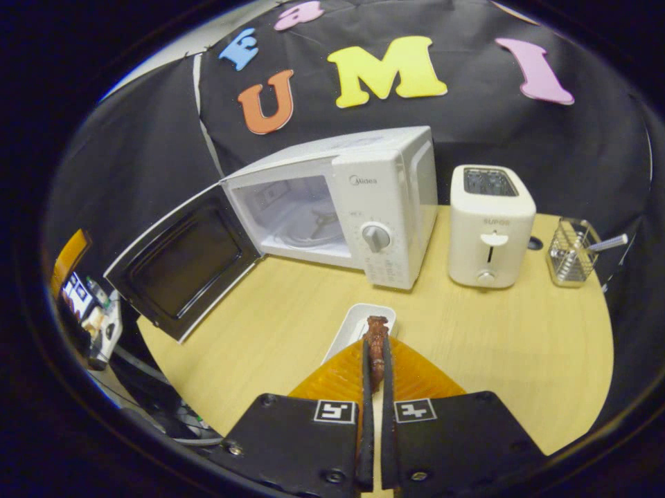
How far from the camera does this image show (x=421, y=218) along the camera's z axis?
32.8cm

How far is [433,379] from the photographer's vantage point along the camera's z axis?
7.9 centimetres

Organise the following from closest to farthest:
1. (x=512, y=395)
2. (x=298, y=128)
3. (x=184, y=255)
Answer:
1. (x=512, y=395)
2. (x=184, y=255)
3. (x=298, y=128)

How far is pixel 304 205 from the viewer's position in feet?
2.06

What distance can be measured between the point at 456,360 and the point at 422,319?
0.09m

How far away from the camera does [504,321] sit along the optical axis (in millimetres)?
235

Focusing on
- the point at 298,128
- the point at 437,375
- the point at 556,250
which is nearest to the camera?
the point at 437,375

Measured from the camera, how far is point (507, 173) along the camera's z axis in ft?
0.94

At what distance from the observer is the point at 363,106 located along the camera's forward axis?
0.55 meters

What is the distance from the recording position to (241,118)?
728 millimetres

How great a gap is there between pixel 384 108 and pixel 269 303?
2.154ft

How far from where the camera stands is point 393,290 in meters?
0.36

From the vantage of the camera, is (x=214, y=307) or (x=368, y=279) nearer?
(x=368, y=279)

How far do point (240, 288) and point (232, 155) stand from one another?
734mm

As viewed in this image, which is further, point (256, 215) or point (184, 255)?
point (256, 215)

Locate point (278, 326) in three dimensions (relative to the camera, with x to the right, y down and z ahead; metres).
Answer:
(-0.101, 0.157, 0.372)

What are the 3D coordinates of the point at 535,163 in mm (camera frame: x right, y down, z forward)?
(516, -268, 356)

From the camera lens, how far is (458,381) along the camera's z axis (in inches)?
7.80

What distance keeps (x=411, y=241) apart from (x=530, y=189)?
478mm

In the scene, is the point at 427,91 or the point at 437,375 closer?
the point at 437,375

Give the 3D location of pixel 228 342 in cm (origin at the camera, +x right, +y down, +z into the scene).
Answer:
(-21.1, 20.2, 37.0)

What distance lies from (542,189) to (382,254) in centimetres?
53.9

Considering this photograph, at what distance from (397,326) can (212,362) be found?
358 mm
